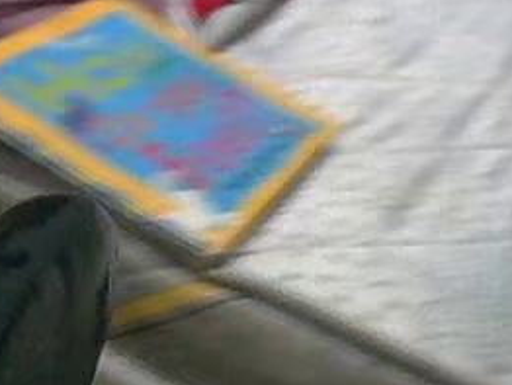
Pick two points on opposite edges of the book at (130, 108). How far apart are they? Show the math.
True size ≈ 18.5 cm
Edges: (14, 36), (276, 198)
Apparent size = √((276 - 14)² + (198 - 36)²) = 308 px
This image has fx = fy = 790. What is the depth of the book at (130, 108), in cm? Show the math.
Depth = focal length × true size / apparent size = 790 × 18.5 / 308 = 47.5 cm
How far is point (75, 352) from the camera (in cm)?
8.5
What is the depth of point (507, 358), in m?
0.401
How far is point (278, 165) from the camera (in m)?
0.468
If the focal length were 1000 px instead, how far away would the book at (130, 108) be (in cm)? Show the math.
Depth = focal length × true size / apparent size = 1000 × 18.5 / 308 = 60.1 cm
